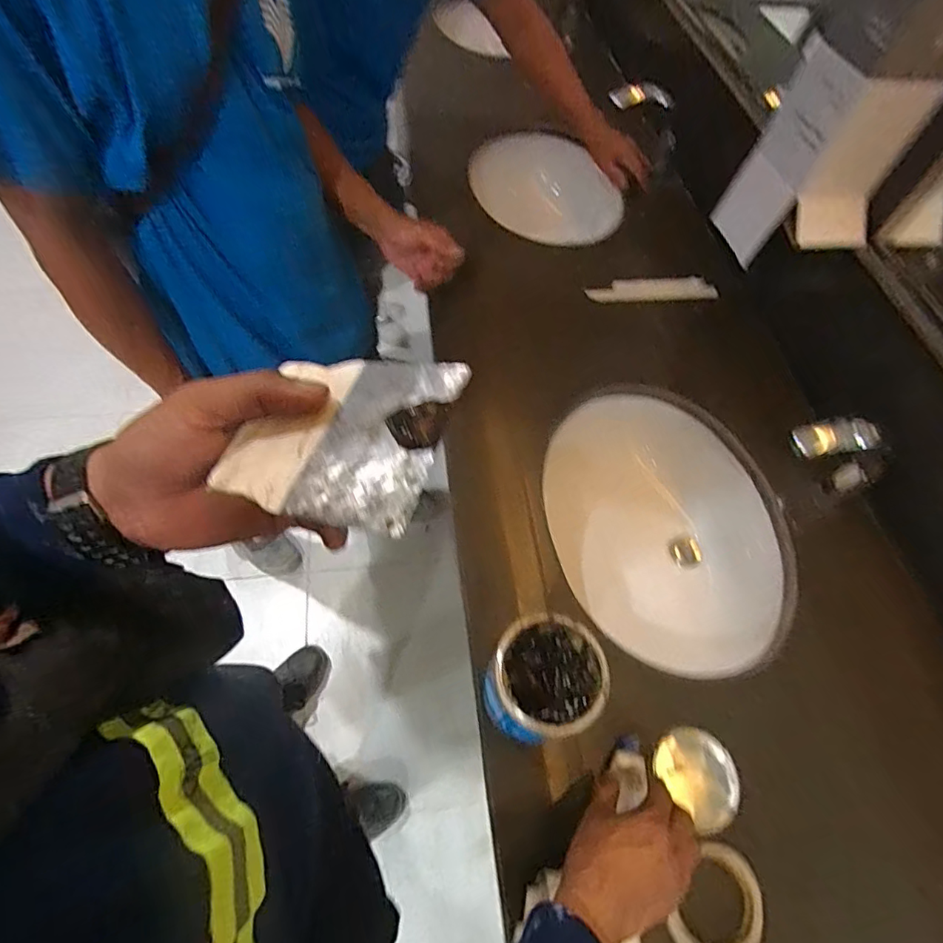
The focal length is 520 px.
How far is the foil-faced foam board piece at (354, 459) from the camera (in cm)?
23.8
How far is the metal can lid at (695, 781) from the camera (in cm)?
55.7
